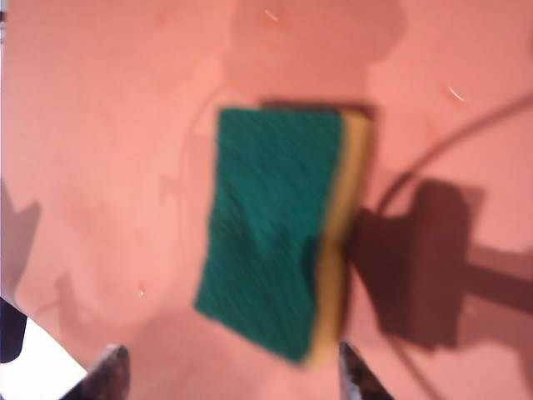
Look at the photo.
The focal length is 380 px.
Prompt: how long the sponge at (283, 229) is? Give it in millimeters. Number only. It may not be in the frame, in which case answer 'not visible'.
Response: 106

